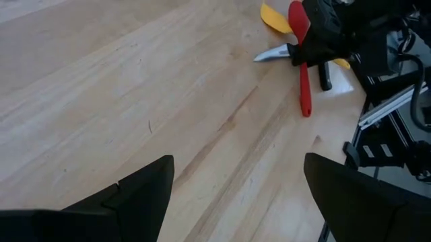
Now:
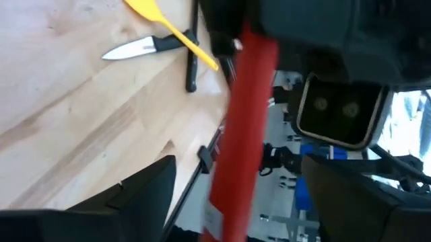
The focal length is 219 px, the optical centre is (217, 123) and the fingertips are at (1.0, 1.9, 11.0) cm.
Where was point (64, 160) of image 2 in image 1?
[252, 147]
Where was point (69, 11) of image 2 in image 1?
[239, 40]
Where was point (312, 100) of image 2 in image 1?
out of view
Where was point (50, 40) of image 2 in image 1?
[232, 62]
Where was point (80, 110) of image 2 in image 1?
[255, 109]
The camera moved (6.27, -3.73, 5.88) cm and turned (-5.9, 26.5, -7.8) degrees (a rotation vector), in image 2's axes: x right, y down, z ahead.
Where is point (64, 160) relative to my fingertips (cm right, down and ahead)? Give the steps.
Same point in image 1: (252, 147)
Lens distortion: small
Without the rotation = (252, 147) rotated by (5.9, -26.5, 7.8) degrees = (146, 122)
Disparity in x = 146 - 64 = 82 px
Pixels from centre = 146 - 217 = -71 px
Depth = (focal length · move right - pixels from centre · move ahead) / disparity = (219 · 6.27 - (-71) · 5.88) / 82 = (1373.13 - (-417.48)) / 82 = 1790.61 / 82 = 21.8 cm
Right of the camera ≈ -15.4 cm
Down from the camera ≈ 3.7 cm
From the fingertips = (right, down, depth) - fingertips = (-15.4, 3.7, 21.8) - (1.0, 1.9, 11.0) = (-16.4, 1.8, 10.8) cm
Would closing now pinch that exact spot? no
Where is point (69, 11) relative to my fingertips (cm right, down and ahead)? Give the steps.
Same point in image 1: (239, 40)
Lens distortion: small
Without the rotation = (239, 40) rotated by (5.9, -26.5, 7.8) degrees = (147, 4)
Disparity in x = 147 - 69 = 78 px
Pixels from centre = 147 - 217 = -70 px
Depth = (focal length · move right - pixels from centre · move ahead) / disparity = (219 · 6.27 - (-70) · 5.88) / 78 = (1373.13 - (-411.6)) / 78 = 1784.73 / 78 = 22.9 cm
Right of the camera ≈ -15.7 cm
Down from the camera ≈ -11.9 cm
From the fingertips = (right, down, depth) - fingertips = (-15.7, -11.9, 22.9) - (1.0, 1.9, 11.0) = (-16.7, -13.8, 11.9) cm
Would closing now pinch that exact spot? no
